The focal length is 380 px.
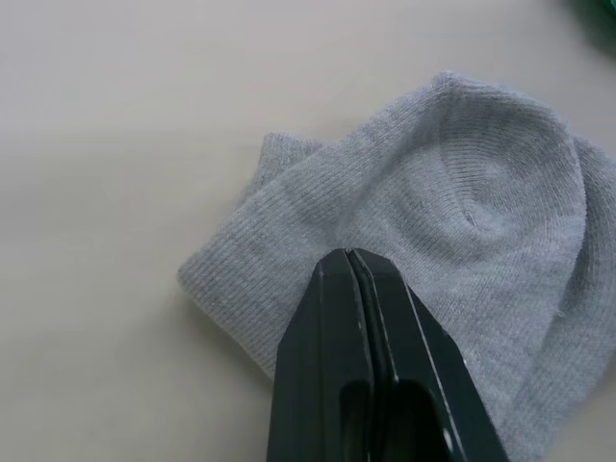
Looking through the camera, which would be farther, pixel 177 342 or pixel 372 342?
pixel 177 342

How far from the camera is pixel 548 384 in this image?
89mm

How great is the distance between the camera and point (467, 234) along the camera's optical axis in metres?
0.103

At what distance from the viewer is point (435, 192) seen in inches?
4.29

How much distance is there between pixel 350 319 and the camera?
0.066 metres

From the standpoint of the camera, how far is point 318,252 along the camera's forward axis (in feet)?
0.298

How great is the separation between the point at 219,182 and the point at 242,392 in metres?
0.056

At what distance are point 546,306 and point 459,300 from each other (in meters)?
0.021

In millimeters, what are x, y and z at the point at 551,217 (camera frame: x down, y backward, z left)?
(-4, -100, -65)

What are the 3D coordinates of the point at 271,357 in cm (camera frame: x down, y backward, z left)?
(2.8, -8.4, 0.8)

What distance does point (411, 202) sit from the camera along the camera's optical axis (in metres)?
0.107

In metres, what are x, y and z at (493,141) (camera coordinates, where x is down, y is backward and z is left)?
(-0.027, -0.114, -0.056)

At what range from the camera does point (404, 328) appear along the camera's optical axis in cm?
6.4

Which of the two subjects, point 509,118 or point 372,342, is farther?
point 509,118

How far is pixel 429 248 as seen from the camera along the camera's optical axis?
104 millimetres

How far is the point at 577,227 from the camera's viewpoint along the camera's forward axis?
0.320 ft

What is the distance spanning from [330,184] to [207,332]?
0.151ft

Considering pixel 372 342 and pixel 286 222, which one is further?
pixel 286 222

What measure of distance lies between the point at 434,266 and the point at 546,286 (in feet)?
0.088

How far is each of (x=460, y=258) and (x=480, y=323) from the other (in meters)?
0.020
